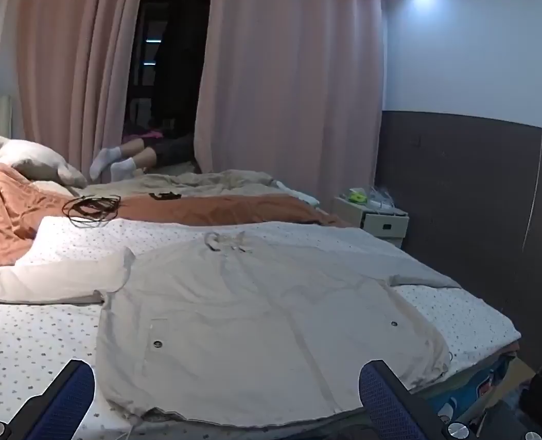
What distance separates the spot at (x=137, y=126) from the camera (m)? Leave out the unit.

2.59

The spot at (x=278, y=242) is how far from the camera (m)? Leave out the unit.

1.08

By what amount is the spot at (x=158, y=122) deeper than the spot at (x=35, y=332) (m)? Leave out the unit.

1.88

Find which of the spot at (x=245, y=215) and the spot at (x=363, y=48) lies farther from the camera.

spot at (x=363, y=48)

